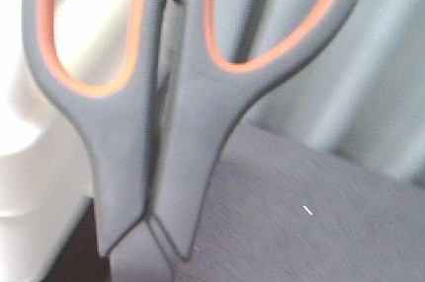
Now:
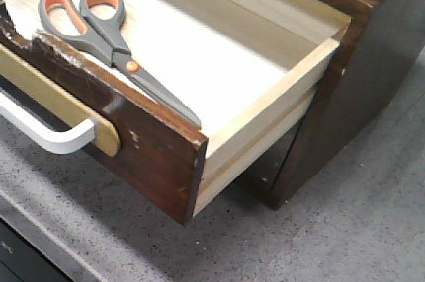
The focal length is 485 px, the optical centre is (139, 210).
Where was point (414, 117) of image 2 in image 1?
hidden
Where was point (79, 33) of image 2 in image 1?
out of view
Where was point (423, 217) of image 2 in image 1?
out of view
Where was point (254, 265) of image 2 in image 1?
out of view
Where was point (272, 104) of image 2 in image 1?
out of view
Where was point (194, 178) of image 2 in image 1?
out of view
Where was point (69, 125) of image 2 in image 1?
out of view
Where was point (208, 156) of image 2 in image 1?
out of view
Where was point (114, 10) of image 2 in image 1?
out of view
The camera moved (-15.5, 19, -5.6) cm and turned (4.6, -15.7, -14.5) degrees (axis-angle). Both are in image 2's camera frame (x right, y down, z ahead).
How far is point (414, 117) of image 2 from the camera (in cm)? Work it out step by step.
Same point in image 1: hidden, so can't triangulate
Estimated depth ≈ 58.2 cm
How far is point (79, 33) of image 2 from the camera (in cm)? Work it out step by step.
Same point in image 1: out of view, so can't triangulate
Estimated depth ≈ 42.2 cm
